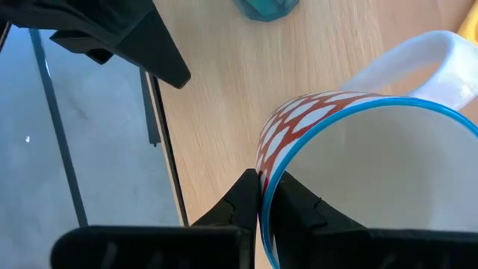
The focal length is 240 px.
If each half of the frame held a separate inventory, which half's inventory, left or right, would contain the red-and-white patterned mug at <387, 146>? Right.
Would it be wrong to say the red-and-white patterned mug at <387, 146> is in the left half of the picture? Yes.
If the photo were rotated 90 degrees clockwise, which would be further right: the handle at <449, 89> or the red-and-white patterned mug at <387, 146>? The handle.
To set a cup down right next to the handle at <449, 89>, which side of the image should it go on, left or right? Right.
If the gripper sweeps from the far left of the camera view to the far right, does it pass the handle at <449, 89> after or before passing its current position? After.
